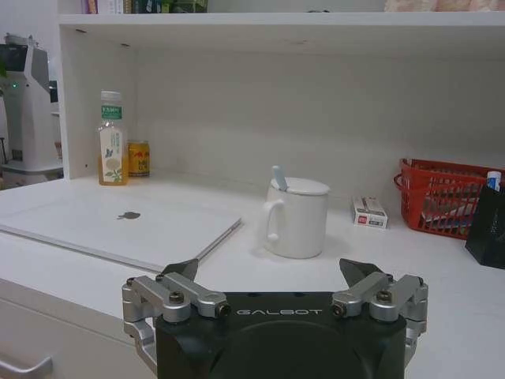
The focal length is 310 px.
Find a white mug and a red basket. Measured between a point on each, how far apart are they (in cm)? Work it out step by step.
White mug: at (296, 217), depth ≈ 40.8 cm
Red basket: at (442, 205), depth ≈ 54.0 cm
Difference in the image plane ≈ 27.5 cm
Depth difference = 54.0 − 40.8 = 13.2 cm
Distance = √(difference in the image plane² + depth difference²) = √(27.5² + 13.2²) = 30.5 cm
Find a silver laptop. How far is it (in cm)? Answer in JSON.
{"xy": [119, 225], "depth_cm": 45.0}
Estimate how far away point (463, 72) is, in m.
0.630
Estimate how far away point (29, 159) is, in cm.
262.8
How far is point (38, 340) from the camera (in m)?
0.326
